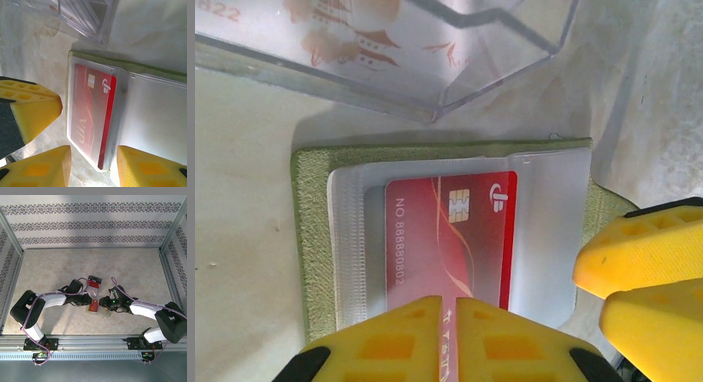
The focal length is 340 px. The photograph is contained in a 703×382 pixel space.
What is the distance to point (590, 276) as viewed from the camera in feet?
0.446

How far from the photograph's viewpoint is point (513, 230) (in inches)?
5.41

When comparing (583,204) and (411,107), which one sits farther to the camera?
(583,204)

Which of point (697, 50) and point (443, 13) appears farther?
point (697, 50)

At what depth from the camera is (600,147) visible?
205 mm

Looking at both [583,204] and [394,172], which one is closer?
[394,172]

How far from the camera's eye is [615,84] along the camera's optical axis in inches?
8.04

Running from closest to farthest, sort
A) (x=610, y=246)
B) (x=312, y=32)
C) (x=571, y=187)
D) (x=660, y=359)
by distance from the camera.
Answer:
(x=312, y=32)
(x=660, y=359)
(x=610, y=246)
(x=571, y=187)

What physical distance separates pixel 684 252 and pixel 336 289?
129mm

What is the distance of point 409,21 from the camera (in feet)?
0.245

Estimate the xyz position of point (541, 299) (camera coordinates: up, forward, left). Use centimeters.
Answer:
(-5.4, 16.7, -4.6)

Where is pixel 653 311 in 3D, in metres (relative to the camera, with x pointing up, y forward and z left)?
(-0.034, 0.095, -0.058)

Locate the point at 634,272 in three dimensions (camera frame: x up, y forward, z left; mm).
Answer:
(-32, 134, -75)

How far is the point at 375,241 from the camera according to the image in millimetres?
95

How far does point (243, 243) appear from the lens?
83mm

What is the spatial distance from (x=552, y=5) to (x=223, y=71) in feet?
0.443

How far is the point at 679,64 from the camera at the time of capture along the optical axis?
27.7 cm

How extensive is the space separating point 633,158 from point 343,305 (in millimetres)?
230

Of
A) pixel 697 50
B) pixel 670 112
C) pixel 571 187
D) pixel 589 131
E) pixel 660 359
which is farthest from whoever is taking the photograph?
pixel 697 50

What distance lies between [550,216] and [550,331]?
92mm

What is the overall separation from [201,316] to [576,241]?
16.6 cm

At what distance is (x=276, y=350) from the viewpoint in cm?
9.2

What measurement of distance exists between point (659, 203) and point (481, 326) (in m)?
0.296
